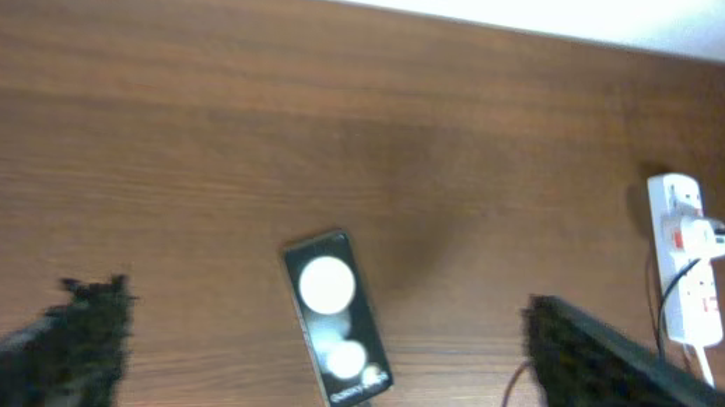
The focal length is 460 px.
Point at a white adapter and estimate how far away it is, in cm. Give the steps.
Pixel: (686, 238)
Edges: (684, 176), (706, 346)
Size in the image = √((706 − 684)² + (346 − 176)²) = 171 px
Physical size ≈ 20.9 cm
Distance from the camera = focal length × physical size / size in the image = 460 × 20.9 / 171 = 56.2 cm
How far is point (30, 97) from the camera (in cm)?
43.1
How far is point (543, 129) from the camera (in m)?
0.578
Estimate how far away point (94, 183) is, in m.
0.428
